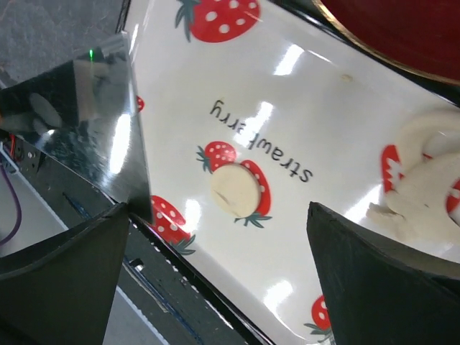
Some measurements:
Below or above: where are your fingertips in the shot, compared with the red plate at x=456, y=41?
The fingertips appear below the red plate at x=456, y=41 in the shot.
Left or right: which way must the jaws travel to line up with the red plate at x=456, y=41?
I'd say right.
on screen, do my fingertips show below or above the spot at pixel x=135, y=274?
The fingertips appear above the spot at pixel x=135, y=274 in the camera image.
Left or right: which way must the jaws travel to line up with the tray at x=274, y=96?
I'd say right.
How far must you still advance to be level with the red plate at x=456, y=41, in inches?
Close to 3.7 in.
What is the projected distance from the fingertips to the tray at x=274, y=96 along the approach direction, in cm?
Estimated 12.7 cm.
